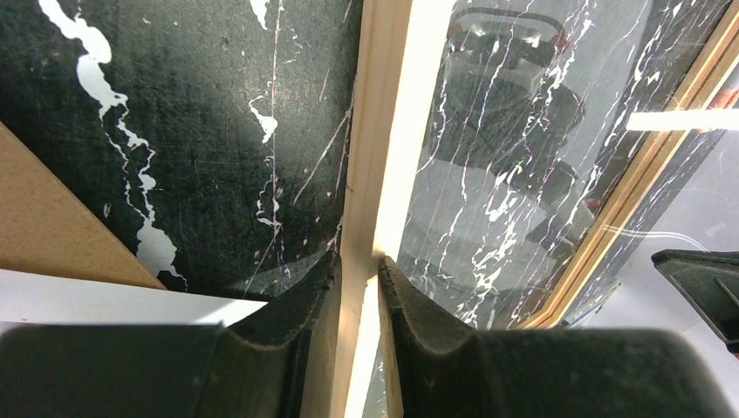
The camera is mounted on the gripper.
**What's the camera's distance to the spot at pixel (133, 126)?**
Roughly 3.5 inches.

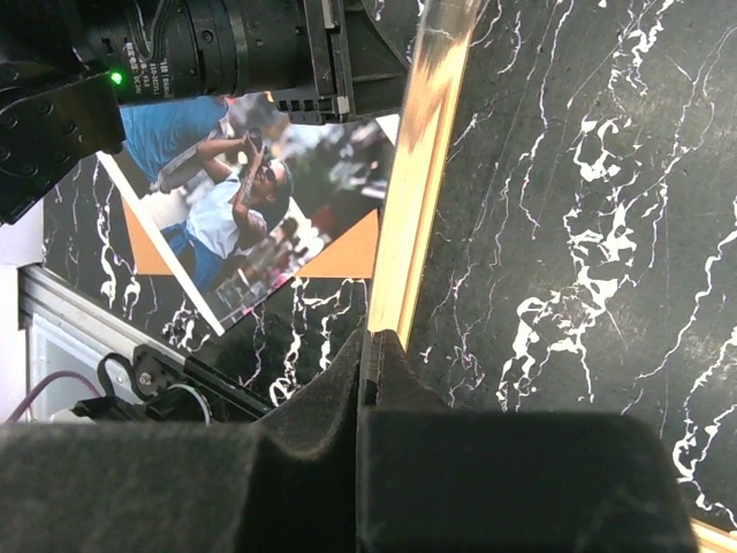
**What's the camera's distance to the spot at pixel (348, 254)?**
Roughly 16.9 inches.

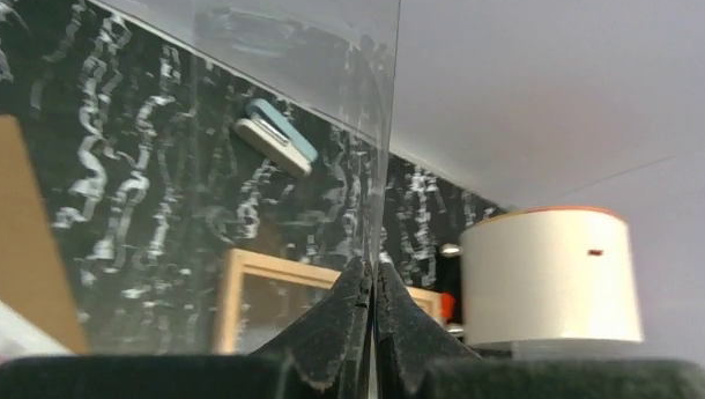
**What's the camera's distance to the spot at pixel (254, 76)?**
Roughly 25.4 inches.

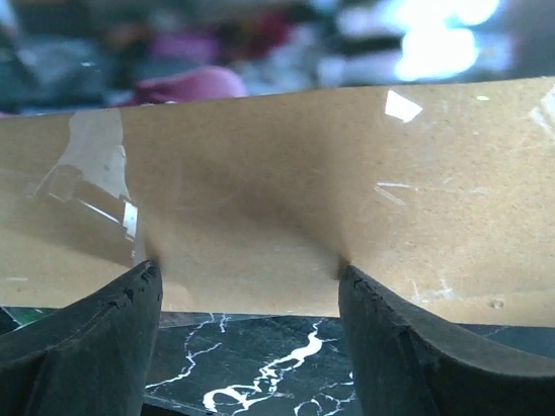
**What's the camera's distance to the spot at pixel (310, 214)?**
Roughly 5.3 inches.

